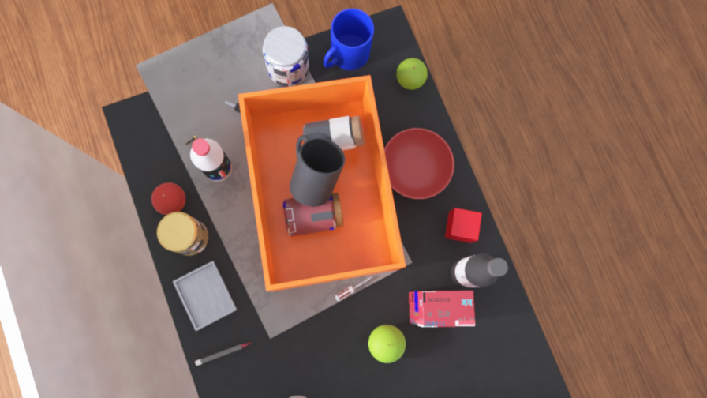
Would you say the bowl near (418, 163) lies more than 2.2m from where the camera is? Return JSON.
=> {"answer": false}
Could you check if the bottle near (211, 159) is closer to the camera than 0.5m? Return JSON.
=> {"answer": false}
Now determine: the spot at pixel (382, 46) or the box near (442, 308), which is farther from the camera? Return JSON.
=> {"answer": "spot at pixel (382, 46)"}
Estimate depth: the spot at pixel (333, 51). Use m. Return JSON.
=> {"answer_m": 1.135}
